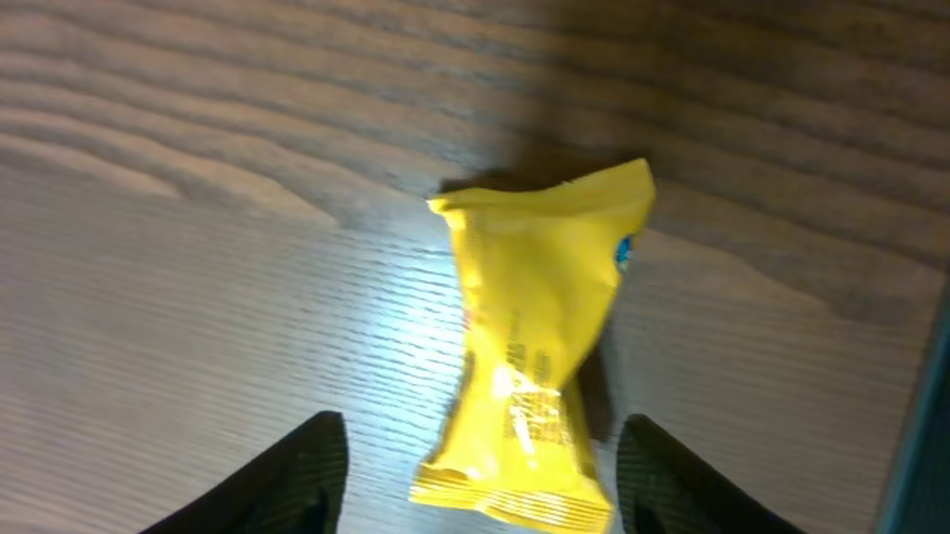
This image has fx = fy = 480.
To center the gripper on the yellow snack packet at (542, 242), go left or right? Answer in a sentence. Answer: To reach the yellow snack packet at (542, 242), the hand has to go right.
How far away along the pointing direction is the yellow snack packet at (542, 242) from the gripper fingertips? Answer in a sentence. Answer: Only counting the approach direction, the yellow snack packet at (542, 242) is forward of the fingertip plane by 43 millimeters.
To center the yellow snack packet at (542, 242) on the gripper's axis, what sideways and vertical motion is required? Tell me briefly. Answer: Move the gripper 17 millimeters right and 24 millimeters up.
